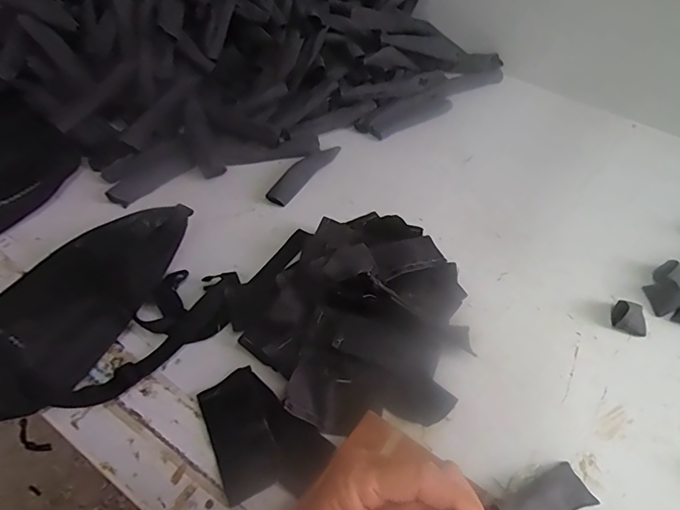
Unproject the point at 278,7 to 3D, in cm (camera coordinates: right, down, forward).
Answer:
(-9.7, -41.7, 79.7)

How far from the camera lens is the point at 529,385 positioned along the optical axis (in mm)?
464

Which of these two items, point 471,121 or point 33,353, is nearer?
point 33,353

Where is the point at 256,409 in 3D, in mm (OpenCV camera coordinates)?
(-81, 157, 471)

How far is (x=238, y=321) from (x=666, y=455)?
472 millimetres

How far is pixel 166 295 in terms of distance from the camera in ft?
1.899

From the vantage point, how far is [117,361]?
1.735 feet

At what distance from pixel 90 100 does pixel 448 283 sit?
597 mm

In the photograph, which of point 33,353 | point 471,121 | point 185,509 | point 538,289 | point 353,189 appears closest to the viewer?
point 185,509

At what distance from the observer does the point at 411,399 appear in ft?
1.494

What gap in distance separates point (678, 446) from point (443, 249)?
332mm

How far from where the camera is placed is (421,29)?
815mm

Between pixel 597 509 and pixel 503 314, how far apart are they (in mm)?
218

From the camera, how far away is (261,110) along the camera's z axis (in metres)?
0.766

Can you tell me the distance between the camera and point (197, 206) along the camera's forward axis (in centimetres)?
66.6

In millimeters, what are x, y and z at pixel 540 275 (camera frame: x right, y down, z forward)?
(260, 27, 554)

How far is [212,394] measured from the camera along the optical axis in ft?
1.597

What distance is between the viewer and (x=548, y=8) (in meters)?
0.752

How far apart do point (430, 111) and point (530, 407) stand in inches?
20.16

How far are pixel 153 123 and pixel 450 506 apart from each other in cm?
70.3

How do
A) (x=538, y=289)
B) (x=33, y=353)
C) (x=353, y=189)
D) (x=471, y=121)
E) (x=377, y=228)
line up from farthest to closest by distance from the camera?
(x=471, y=121) > (x=353, y=189) > (x=377, y=228) > (x=538, y=289) > (x=33, y=353)

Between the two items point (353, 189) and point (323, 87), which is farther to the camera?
point (323, 87)

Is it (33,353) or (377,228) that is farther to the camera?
(377,228)
